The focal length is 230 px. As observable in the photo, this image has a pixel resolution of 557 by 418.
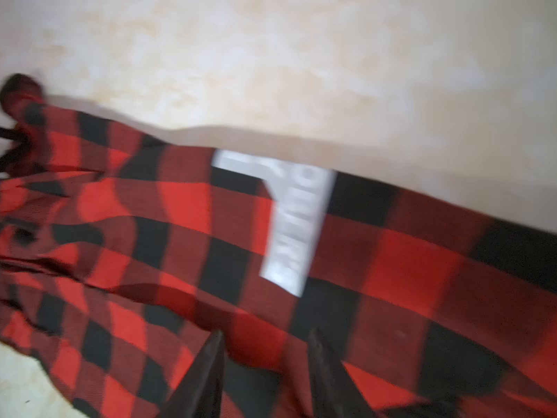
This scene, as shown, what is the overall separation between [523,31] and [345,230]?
124mm

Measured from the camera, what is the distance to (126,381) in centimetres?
19.3

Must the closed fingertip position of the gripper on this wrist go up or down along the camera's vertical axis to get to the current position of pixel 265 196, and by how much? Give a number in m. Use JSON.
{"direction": "up", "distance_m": 0.058}

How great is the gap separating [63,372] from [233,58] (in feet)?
1.038

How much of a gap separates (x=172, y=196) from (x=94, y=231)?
0.097 m

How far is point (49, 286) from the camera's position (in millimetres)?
221

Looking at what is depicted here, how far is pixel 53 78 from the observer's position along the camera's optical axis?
0.232 metres

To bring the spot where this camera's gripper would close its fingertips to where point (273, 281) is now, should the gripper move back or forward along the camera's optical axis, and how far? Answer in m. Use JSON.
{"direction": "forward", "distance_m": 0.058}

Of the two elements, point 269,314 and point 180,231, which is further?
point 180,231

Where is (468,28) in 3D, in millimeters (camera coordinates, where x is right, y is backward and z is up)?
(99, -129, 88)

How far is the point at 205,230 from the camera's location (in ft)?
0.546

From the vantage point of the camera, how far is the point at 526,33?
0.123 metres

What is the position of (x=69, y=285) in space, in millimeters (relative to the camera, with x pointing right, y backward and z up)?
(-201, -211, -68)

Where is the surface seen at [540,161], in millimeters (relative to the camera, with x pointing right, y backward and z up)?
(127, -122, 22)

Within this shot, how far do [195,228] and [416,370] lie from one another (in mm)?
154

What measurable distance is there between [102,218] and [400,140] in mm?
237

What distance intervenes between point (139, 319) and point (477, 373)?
0.724ft

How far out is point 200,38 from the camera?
178 millimetres

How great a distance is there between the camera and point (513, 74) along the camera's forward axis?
0.125 metres

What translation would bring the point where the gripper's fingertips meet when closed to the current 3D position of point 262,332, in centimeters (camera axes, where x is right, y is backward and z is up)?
(-0.4, -5.9, -2.5)

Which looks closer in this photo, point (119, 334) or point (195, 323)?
point (195, 323)

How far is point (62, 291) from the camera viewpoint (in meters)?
0.216

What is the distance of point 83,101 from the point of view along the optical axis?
21.9cm

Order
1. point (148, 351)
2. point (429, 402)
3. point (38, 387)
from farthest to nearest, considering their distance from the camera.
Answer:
point (38, 387) → point (148, 351) → point (429, 402)

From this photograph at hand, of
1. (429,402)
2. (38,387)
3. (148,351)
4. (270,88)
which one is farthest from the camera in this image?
(38,387)

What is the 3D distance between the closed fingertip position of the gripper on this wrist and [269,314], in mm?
60
